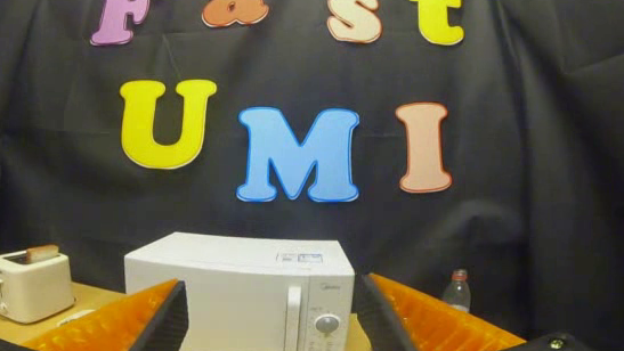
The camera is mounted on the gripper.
**Question:** Between pixel 131,100 and pixel 559,6, which is further from where the shot was taken?
**Answer:** pixel 131,100

**Question:** Quick one: depth of pixel 288,193 in centimetres? Digits only.
**Answer:** 101.6

**Question:** Between pixel 273,39 and pixel 131,100, what's the distance in centimetres? Digits only.
**Answer:** 49.0

**Question:** Please report the distance between the lens and pixel 273,39. I need it in centimetres. Digits only.
**Answer:** 105.9

**Question:** What is the distance between the camera and pixel 280,27 in centimetres? Digits only.
**Answer:** 106.4

**Question:** Estimate the camera's range to pixel 431,143. I need it in centimetres. Digits only.
**Answer:** 104.0

**Question:** What is the distance between the camera and pixel 53,56 in centimetres? Digits only.
**Answer:** 99.6

